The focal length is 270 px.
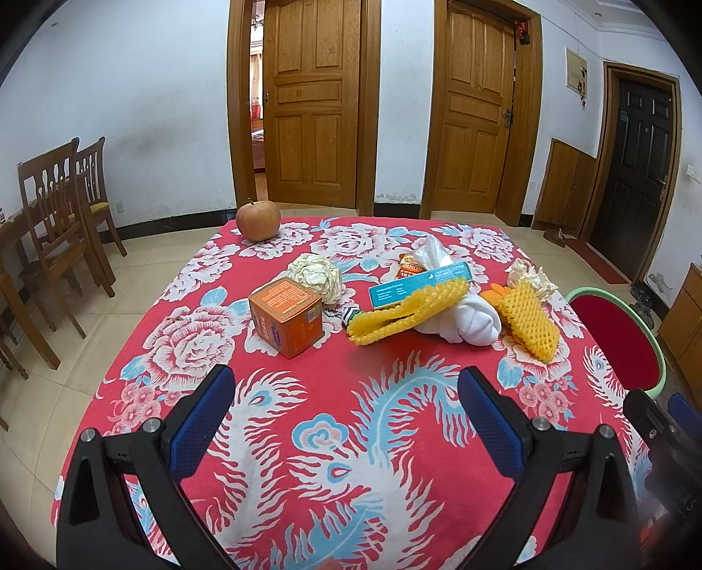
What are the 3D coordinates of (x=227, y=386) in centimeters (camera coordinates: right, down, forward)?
(-5.0, 4.0, 9.9)

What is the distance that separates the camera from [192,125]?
1.340m

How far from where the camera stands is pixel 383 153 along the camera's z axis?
5.360 ft

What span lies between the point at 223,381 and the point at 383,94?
183.5 cm

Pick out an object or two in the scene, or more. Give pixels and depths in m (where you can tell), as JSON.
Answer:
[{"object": "white wad", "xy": [465, 322], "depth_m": 0.207}, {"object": "apple", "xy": [257, 220], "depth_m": 0.375}, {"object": "plastic wrapper", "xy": [432, 256], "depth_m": 0.280}, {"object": "crumpled paper ball", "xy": [317, 277], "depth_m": 0.253}, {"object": "teal box", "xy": [417, 285]}, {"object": "orange box", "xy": [286, 316], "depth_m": 0.203}]

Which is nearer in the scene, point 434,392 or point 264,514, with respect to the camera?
point 264,514

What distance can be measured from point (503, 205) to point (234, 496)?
2.608 m

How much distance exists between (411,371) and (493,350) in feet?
0.293

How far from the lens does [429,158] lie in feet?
5.501

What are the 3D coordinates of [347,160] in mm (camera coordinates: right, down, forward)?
(-2, -964, 1844)

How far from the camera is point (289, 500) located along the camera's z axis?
0.413ft

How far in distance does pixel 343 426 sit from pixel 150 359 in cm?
19.4

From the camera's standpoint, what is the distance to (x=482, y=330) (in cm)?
21.2

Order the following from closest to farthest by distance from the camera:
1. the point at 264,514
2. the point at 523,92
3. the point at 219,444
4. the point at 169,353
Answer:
the point at 264,514 < the point at 219,444 < the point at 169,353 < the point at 523,92

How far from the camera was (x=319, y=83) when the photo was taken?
1533 millimetres

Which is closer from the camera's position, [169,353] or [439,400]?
[439,400]

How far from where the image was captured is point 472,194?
2.090 m

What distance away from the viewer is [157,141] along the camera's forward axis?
134.6cm
